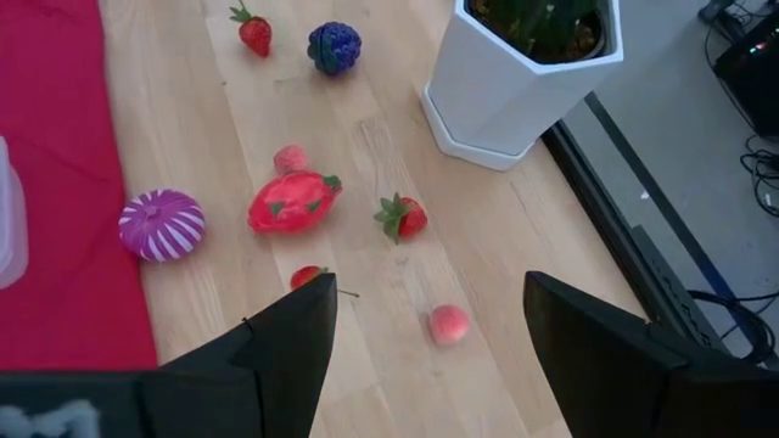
Is the purple-white striped ball at (161, 220) positioned to the left or right of the gripper in this frame?
A: left B: right
A

how far ahead of the gripper tips is the purple-white striped ball at (161, 220) along its axis
A: 351 millimeters B: 1660 millimeters C: 763 millimeters D: 161 millimeters
D

what move, relative to the hand itself, reaches the pink ball at (450, 324)
A: 35 millimeters right / 124 millimeters up / 160 millimeters forward B: 35 millimeters left / 124 millimeters down / 160 millimeters forward C: 35 millimeters left / 124 millimeters up / 160 millimeters forward D: 35 millimeters right / 124 millimeters down / 160 millimeters forward
D

lateral offset of the large red fruit at (296, 198) from the gripper fingers?
A: 83 millimeters left B: 83 millimeters right
A

Are the gripper fingertips closer than 400 millimeters to the strawberry at (402, 214)?
A: Yes B: No
A

Given the gripper's current pointing direction, how far ahead of the fingertips is the large red fruit at (296, 198)?
A: 105 millimeters B: 189 millimeters C: 341 millimeters
B

